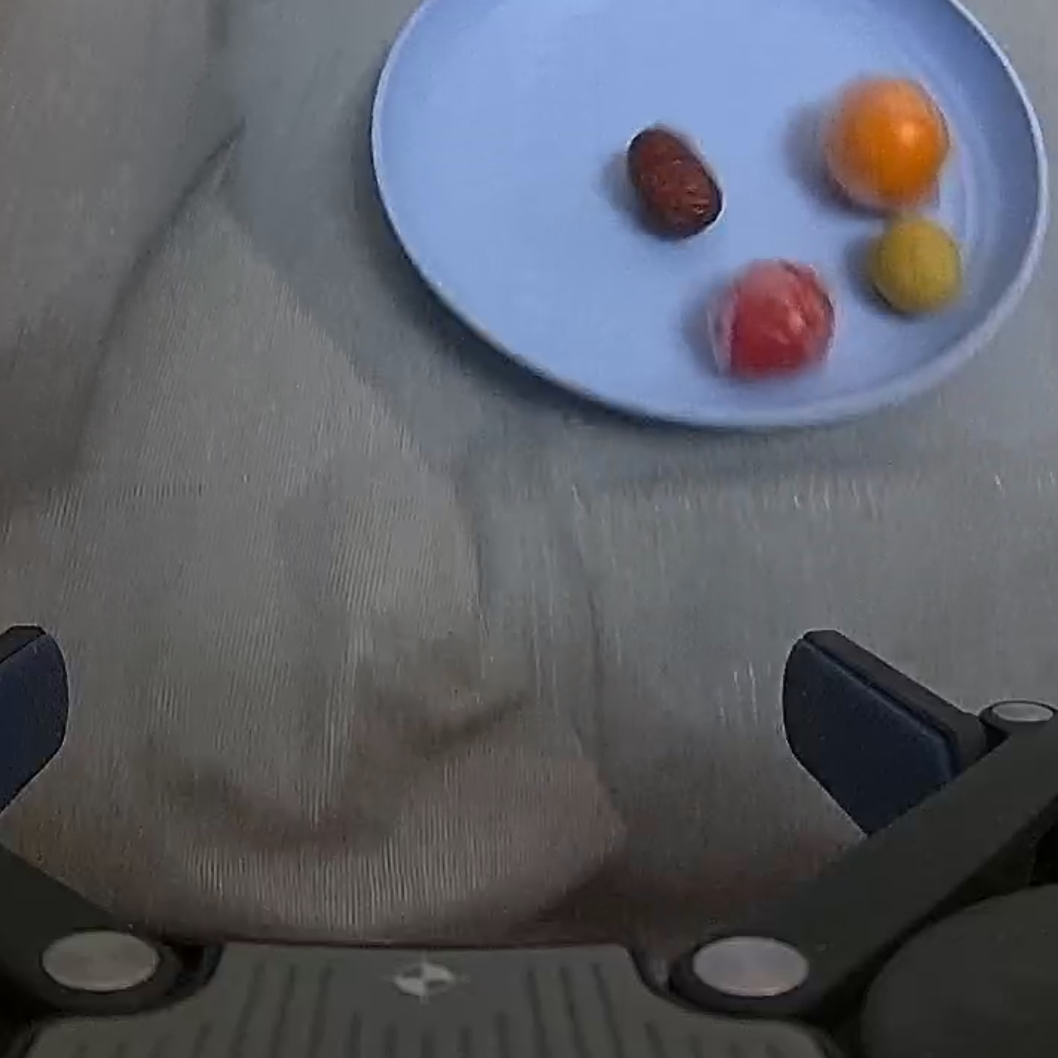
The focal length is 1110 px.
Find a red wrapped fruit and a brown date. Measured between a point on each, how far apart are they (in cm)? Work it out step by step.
Red wrapped fruit: at (770, 318), depth ≈ 26.5 cm
Brown date: at (673, 182), depth ≈ 29.1 cm
Offset across the image ≈ 4.2 cm
Depth offset = 29.1 − 26.5 = 2.6 cm
Straight-line distance = √(offset across the image² + depth offset²) = √(4.2² + 2.6²) = 4.9 cm
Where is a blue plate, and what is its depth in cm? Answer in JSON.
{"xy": [541, 17], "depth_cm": 34.3}
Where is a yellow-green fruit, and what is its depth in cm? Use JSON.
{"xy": [916, 266], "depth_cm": 27.4}
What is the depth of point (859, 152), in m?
0.284
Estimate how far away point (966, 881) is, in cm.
6.6
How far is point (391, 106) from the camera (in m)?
0.314
